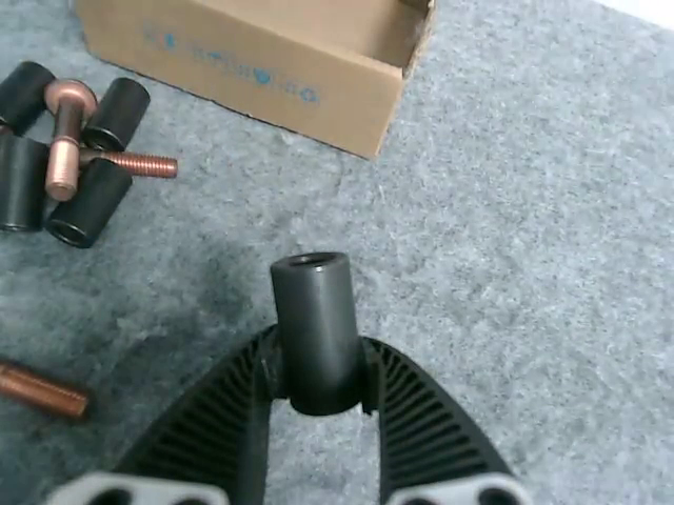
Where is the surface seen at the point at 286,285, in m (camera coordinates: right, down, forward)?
(-0.014, 0.007, 0.104)

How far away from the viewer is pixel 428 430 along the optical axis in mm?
90

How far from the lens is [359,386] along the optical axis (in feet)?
0.369

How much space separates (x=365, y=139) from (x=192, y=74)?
0.086 meters

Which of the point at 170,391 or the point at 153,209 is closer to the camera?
the point at 170,391

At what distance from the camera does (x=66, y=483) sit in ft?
0.477

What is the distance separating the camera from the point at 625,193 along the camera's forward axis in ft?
0.865

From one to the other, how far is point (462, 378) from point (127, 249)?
0.142m

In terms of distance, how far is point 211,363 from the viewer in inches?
6.78

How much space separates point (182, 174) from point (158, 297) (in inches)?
2.39

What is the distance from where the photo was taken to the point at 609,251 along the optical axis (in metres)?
0.238

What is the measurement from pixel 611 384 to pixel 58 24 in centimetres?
31.6

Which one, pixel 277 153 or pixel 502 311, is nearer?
pixel 502 311

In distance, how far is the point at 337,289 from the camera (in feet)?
0.345

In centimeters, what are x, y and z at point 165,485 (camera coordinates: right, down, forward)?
(-2.8, 3.5, 7.2)

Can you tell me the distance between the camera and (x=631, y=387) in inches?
7.90

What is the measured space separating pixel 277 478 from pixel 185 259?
0.294 feet

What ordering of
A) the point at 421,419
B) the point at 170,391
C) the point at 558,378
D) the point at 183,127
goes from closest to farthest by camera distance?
the point at 421,419, the point at 170,391, the point at 558,378, the point at 183,127

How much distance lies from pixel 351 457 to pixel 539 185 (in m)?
0.171

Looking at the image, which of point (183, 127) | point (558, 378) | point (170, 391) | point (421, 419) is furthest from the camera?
point (183, 127)

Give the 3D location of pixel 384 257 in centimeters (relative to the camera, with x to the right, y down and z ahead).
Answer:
(1.6, 0.2, 21.0)

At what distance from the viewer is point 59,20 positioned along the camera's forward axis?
24.7cm

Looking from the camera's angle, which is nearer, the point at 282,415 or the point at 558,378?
the point at 282,415
